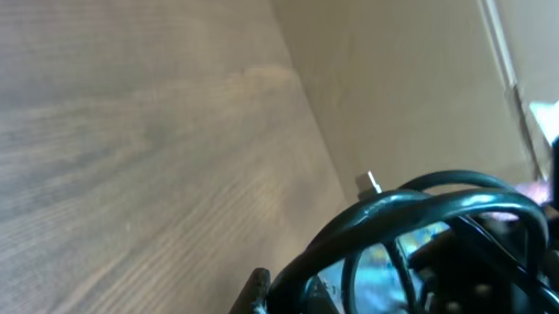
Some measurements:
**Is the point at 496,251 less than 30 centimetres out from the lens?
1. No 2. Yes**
2

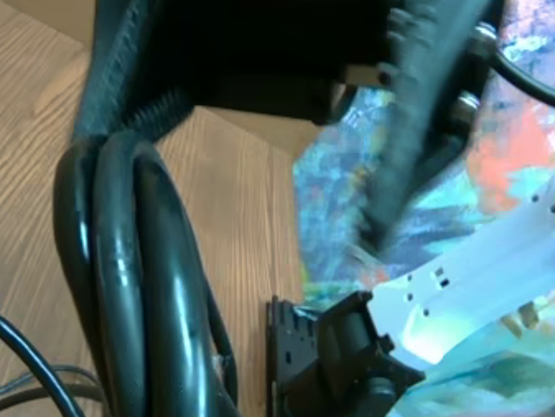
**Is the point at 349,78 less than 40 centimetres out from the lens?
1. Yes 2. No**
1

